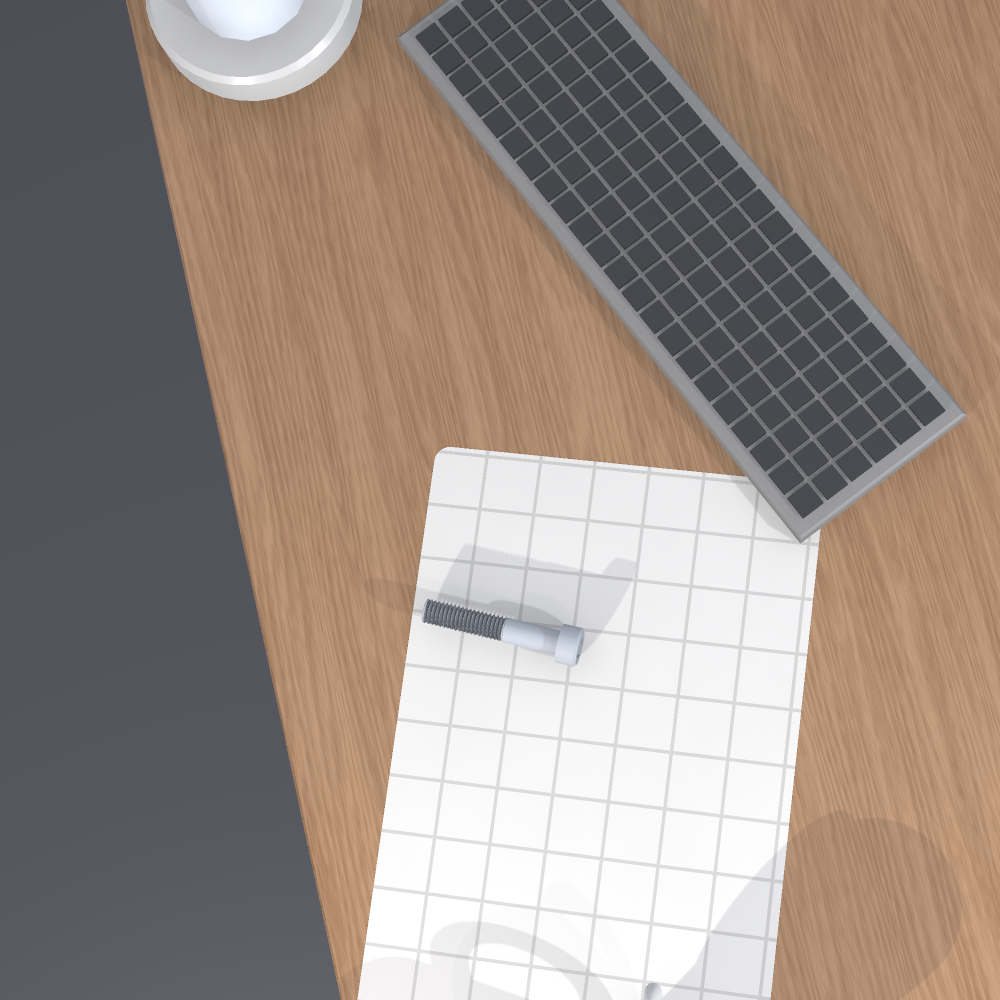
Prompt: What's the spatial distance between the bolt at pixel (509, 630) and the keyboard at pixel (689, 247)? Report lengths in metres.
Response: 0.3 m

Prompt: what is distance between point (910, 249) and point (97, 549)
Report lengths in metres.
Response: 1.0 m

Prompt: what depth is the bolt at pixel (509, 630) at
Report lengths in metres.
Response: 1.4 m

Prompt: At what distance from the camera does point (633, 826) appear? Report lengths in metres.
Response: 1.3 m

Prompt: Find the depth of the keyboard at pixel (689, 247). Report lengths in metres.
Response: 1.4 m

